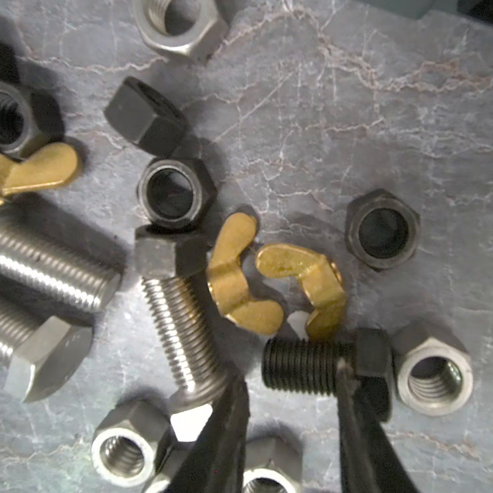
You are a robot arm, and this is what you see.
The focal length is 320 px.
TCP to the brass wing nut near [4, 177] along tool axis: 0.03 metres
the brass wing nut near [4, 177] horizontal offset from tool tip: left 0.09 metres
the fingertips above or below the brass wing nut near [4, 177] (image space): below
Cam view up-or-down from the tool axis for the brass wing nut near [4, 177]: up
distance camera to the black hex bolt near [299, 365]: 0.10 metres
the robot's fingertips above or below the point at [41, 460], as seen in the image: above
